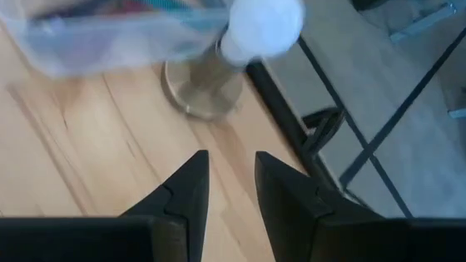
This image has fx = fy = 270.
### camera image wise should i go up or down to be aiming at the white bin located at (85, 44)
up

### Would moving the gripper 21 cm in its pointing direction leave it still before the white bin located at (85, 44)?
no

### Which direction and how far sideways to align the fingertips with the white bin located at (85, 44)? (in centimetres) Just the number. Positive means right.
-10

